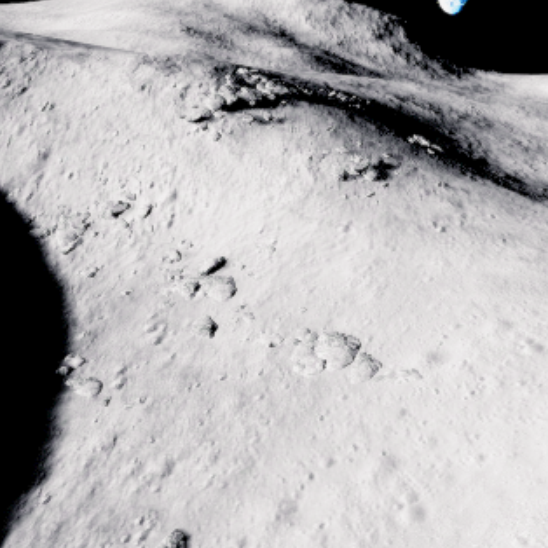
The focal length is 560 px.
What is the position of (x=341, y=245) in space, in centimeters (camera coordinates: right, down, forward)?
(397, -177, 3198)

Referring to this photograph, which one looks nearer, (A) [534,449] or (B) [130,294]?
(A) [534,449]

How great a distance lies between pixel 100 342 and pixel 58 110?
23.3 meters

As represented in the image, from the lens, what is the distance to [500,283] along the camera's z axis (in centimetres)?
2514

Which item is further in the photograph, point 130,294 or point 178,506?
point 130,294

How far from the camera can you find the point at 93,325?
98.2ft

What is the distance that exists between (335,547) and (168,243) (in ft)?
76.2

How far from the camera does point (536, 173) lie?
50.1 m

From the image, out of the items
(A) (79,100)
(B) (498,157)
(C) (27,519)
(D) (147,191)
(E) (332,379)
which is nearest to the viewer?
(C) (27,519)

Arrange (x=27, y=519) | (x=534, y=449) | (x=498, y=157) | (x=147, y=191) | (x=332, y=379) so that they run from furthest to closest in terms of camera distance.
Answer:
(x=498, y=157) > (x=147, y=191) > (x=332, y=379) > (x=27, y=519) > (x=534, y=449)

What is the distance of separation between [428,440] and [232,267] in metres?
17.2

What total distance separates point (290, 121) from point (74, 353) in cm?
2471

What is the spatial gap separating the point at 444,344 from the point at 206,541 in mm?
11119

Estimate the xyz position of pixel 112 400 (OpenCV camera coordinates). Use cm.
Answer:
(-632, 492, 2466)

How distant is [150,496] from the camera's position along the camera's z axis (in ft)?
62.5

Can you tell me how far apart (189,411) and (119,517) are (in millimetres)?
5134

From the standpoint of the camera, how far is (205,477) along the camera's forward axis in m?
19.3

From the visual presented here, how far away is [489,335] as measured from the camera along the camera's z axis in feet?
70.9

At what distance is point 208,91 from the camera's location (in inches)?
1809

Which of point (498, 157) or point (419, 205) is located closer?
point (419, 205)

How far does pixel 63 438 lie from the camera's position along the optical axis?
2276cm

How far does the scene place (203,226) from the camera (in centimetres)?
3578

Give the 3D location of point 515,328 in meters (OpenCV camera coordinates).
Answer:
(9.66, 2.15, 21.51)
